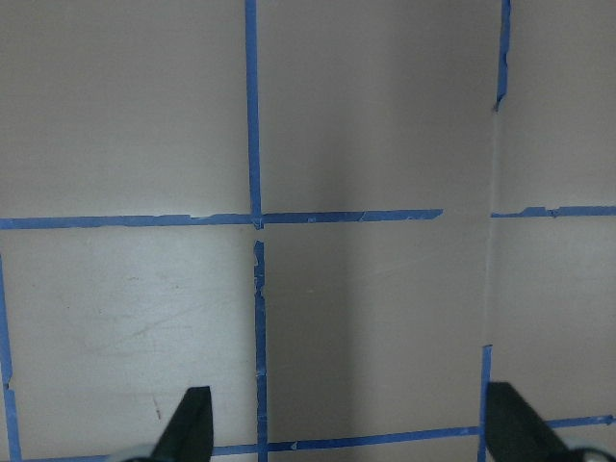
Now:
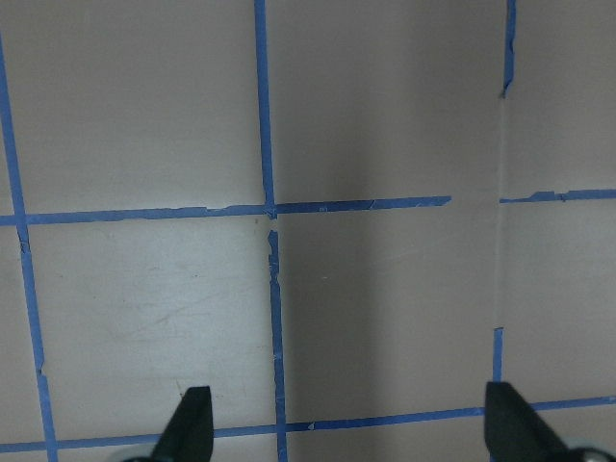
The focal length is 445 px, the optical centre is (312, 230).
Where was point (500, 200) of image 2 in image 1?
[492, 215]
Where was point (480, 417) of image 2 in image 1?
[467, 436]
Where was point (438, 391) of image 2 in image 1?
[425, 409]
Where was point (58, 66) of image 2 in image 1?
[36, 64]
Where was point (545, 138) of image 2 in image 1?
[537, 153]
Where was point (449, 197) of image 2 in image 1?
[440, 211]
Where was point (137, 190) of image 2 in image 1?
[117, 195]
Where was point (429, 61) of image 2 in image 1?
[423, 71]
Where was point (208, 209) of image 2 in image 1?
[192, 217]
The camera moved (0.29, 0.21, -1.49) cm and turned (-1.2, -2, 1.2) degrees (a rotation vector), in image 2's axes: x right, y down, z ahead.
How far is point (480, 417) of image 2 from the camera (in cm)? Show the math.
Match in image 1: (467, 436)
Lens distortion: small
Corrected for the turn = (467, 436) rotated by (1.2, 2, -1.2) degrees = (487, 424)
Parallax in x = 487 - 480 = 7 px, too small to triangulate
Depth ≈ 50.3 cm
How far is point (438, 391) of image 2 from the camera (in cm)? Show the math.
Match in image 1: (425, 409)
Lens distortion: small
Corrected for the turn = (425, 409) rotated by (1.2, 2, -1.2) degrees = (444, 397)
Parallax in x = 444 - 438 = 6 px, too small to triangulate
Depth ≈ 49.4 cm
